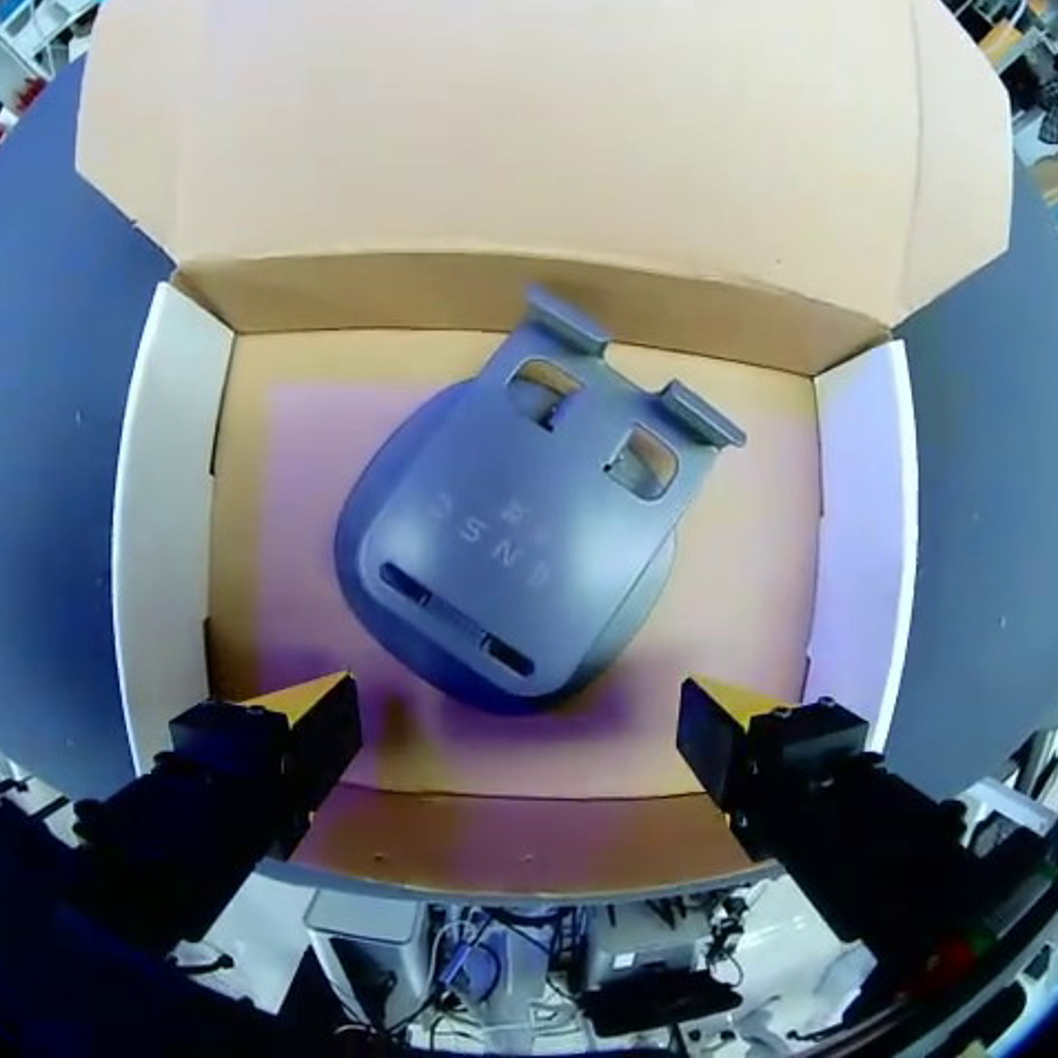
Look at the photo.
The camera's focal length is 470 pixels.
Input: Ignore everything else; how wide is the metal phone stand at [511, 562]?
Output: approx. 7.9 centimetres
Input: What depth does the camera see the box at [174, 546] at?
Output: approx. 10.6 centimetres
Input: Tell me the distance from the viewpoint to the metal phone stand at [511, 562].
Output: approx. 10.1 centimetres
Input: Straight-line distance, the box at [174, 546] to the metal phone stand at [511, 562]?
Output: approx. 9.6 centimetres
